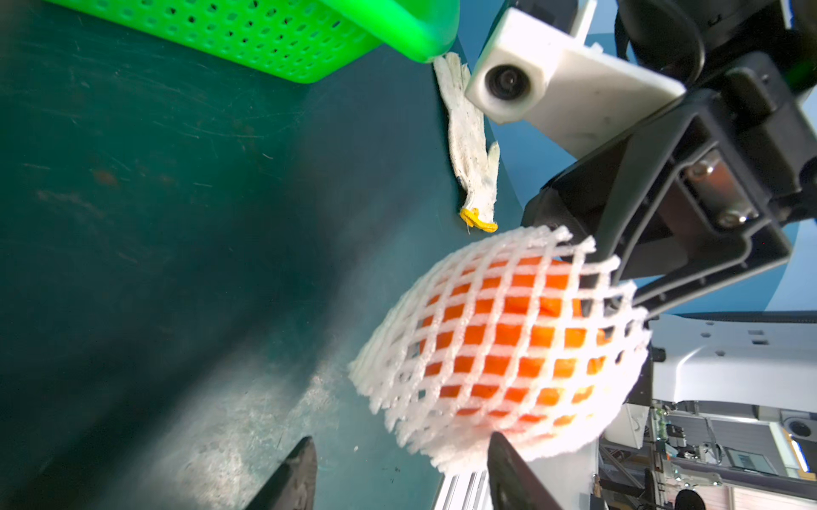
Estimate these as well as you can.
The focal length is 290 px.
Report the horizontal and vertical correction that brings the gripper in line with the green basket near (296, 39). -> 0.052 m left; 0.119 m up.
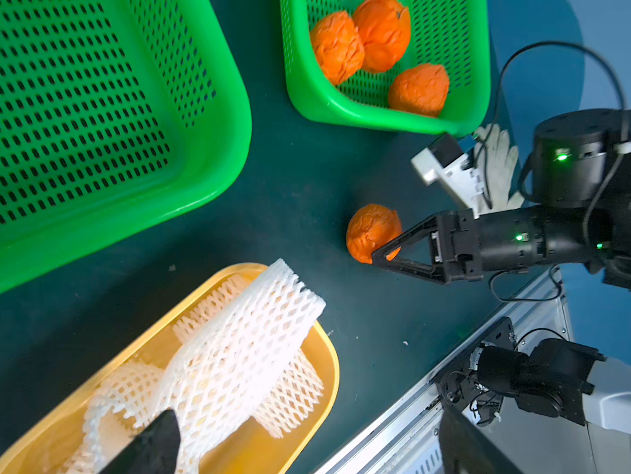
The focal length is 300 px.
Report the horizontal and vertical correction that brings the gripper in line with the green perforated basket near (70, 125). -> 0.192 m left; 0.057 m up.
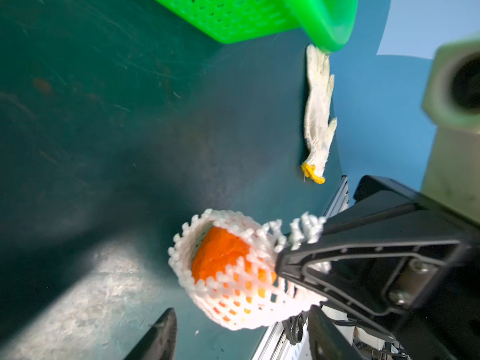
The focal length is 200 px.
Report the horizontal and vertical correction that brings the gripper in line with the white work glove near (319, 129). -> 0.127 m right; 0.024 m up.
